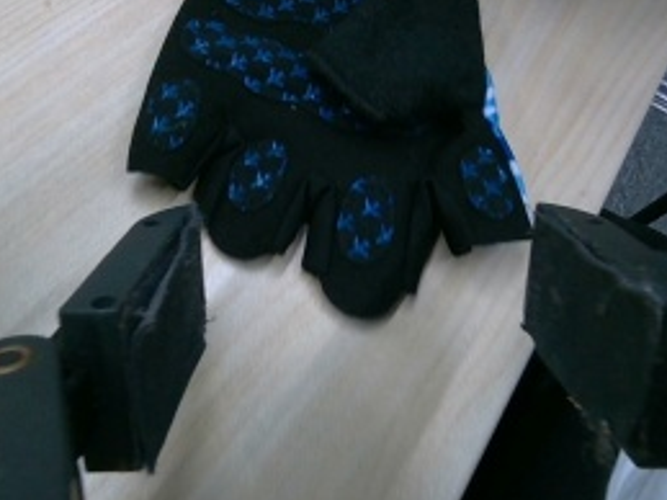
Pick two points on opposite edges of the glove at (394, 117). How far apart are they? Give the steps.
Physical size ~ 9.0 cm
Edge pixels: (182, 11), (513, 177)
Size in pixels = sqrt((513 - 182)**2 + (177 - 11)**2) = 370 px
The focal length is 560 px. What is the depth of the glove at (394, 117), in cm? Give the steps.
Distance from the camera = focal length * physical size / size in pixels = 560 * 9.0 / 370 = 13.6 cm
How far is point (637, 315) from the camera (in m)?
0.07
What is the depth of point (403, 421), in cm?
11.0
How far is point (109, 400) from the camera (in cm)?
6.4
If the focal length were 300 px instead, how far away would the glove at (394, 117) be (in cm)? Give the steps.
Distance from the camera = focal length * physical size / size in pixels = 300 * 9.0 / 370 = 7.3 cm
